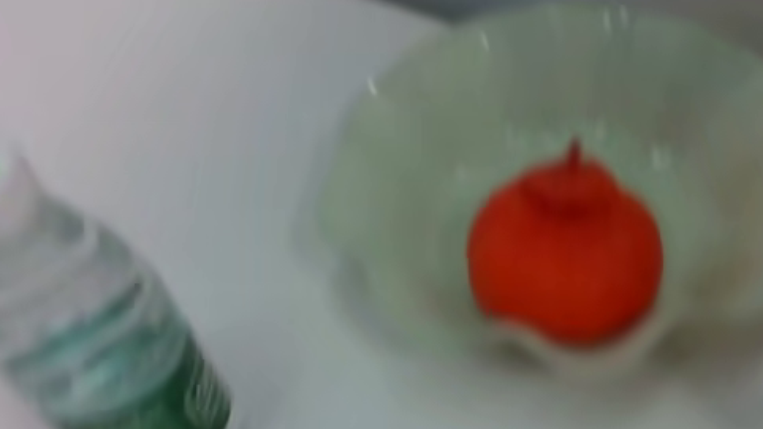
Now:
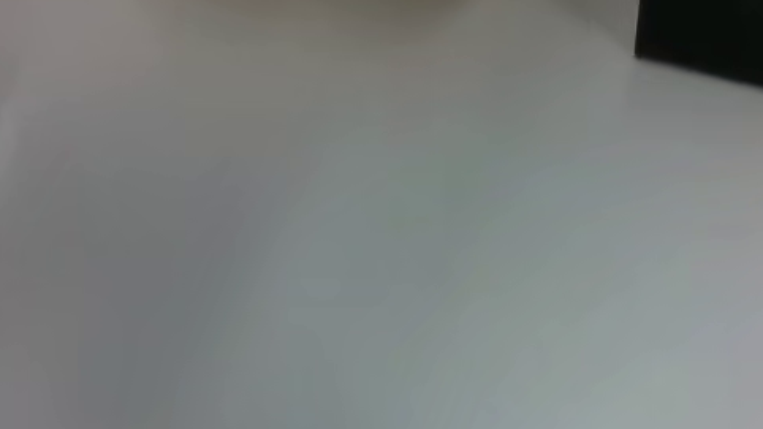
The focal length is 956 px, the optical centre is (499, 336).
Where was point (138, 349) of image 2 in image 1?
out of view
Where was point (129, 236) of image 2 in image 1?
out of view
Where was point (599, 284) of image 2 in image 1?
out of view
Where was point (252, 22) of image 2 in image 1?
[472, 410]
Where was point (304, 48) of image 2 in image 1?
out of view
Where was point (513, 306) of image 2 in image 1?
out of view
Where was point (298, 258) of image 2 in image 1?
out of view
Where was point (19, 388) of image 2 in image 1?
out of view
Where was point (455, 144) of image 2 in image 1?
out of view
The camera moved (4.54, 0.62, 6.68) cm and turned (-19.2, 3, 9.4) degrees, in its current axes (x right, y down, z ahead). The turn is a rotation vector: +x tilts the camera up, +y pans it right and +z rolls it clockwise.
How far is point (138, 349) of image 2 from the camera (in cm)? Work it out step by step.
Same point in image 1: out of view, so can't triangulate
Depth ~ 30.4 cm
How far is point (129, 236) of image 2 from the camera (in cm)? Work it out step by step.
Same point in image 1: out of view, so can't triangulate
Depth ~ 31.4 cm
